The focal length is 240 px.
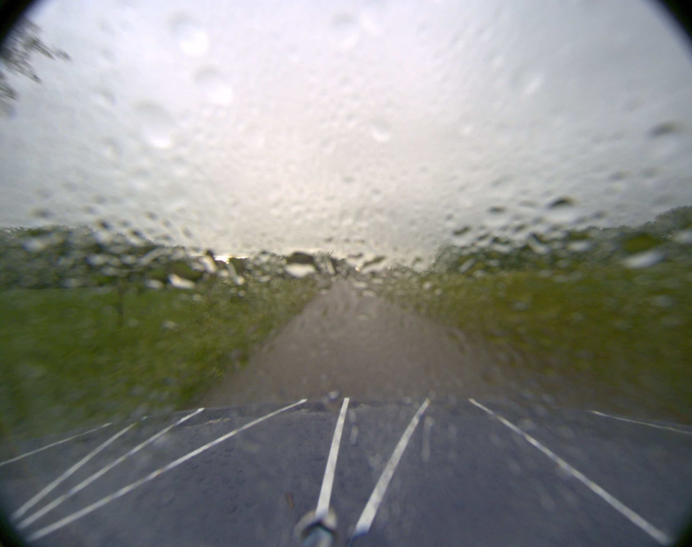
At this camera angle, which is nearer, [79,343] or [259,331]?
[79,343]

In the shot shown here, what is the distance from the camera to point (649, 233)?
6671 centimetres

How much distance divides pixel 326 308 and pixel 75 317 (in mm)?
9374

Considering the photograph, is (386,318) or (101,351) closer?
(101,351)

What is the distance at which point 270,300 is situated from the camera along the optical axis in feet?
39.9

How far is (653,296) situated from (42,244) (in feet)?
245

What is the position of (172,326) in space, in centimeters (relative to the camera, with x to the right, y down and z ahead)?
(-430, 123, 597)

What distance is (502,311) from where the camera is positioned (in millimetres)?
5825

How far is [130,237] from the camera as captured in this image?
4698cm

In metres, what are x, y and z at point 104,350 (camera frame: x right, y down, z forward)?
(-4.30, 1.31, 4.31)

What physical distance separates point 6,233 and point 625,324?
316 ft

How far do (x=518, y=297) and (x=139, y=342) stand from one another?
8.70 m

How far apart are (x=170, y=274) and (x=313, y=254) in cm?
2943

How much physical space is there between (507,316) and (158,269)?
5416cm

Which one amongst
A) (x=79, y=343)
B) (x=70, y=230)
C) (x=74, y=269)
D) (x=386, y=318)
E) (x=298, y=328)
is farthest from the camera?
(x=70, y=230)

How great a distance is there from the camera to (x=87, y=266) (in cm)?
4291

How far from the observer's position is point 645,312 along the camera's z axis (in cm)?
355

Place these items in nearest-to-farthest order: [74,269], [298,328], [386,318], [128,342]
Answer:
[128,342] < [298,328] < [386,318] < [74,269]

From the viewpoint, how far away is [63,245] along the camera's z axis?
1758 inches

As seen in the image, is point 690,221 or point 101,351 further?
point 690,221

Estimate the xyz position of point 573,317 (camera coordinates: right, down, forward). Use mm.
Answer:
(4509, 817, 4847)

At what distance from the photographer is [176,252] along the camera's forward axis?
156 feet

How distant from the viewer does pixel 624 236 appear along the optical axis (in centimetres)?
7452
